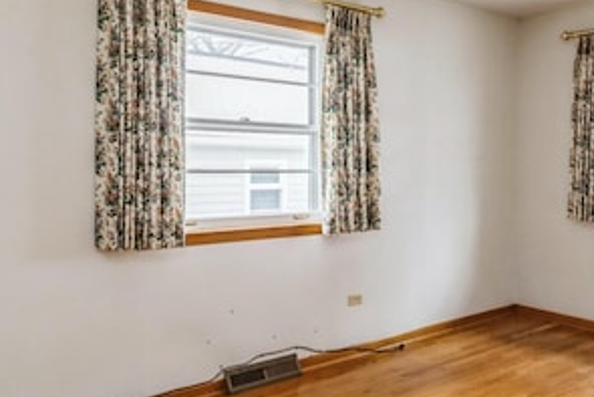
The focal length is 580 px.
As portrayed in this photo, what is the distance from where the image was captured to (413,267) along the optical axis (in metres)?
4.50

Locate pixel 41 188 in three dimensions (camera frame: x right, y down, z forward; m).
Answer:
(-1.22, -0.07, 3.06)

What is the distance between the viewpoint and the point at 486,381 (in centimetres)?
361

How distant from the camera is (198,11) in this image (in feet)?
11.2

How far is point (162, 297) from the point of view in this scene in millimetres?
3418

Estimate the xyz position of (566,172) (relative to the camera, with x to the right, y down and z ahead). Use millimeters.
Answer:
(2289, -222, 4648)

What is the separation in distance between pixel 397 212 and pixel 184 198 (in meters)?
1.72

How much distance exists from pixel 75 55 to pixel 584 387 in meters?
3.44

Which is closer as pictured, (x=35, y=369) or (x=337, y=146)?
(x=35, y=369)

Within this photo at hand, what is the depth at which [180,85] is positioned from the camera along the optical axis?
131 inches

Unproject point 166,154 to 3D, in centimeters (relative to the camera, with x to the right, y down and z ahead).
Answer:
(-69, -25, 328)

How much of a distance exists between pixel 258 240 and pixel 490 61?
8.79 feet

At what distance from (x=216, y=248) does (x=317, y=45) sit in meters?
1.49

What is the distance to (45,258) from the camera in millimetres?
3091

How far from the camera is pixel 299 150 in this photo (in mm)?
3966

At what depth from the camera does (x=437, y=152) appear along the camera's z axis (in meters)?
4.59

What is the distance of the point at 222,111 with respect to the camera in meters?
3.60

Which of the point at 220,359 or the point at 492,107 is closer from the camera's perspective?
the point at 220,359

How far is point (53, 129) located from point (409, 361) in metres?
2.66

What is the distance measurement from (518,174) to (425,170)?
1129 millimetres

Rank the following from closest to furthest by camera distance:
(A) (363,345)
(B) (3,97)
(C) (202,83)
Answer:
(B) (3,97), (C) (202,83), (A) (363,345)

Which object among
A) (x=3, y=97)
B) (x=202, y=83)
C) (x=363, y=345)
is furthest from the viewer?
(x=363, y=345)

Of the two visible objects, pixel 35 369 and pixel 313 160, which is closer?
pixel 35 369
